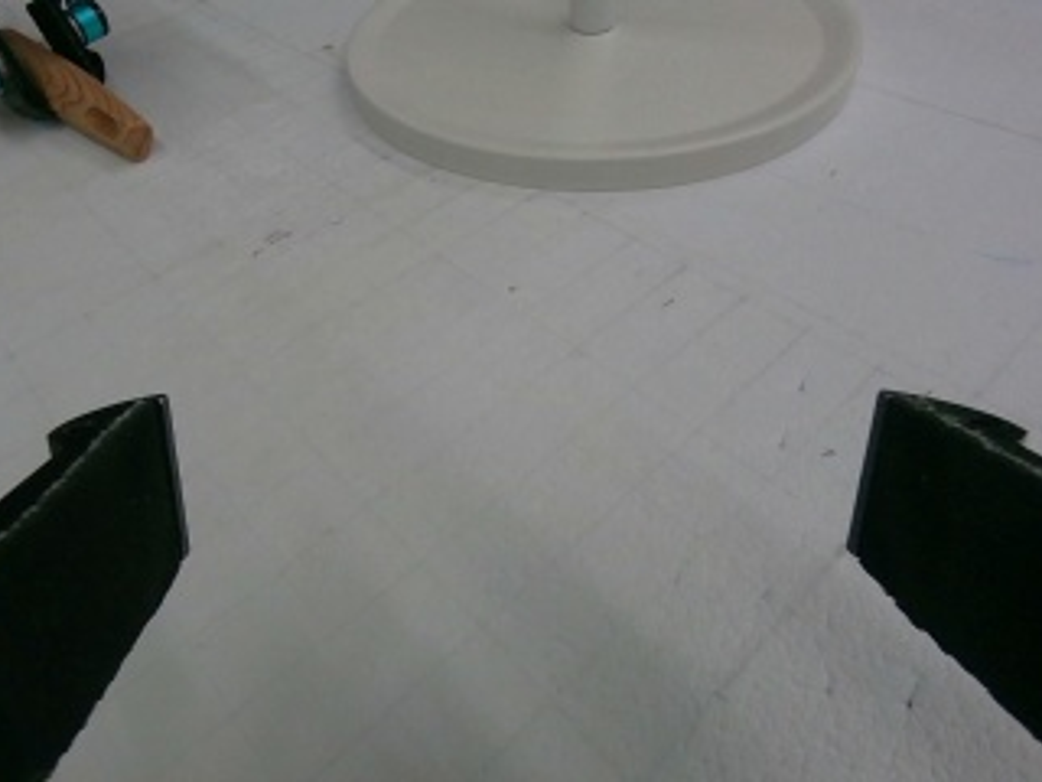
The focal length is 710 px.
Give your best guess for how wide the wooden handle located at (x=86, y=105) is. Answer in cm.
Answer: Approx. 2.1 centimeters
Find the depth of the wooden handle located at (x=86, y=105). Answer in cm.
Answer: Approx. 28.3 centimeters
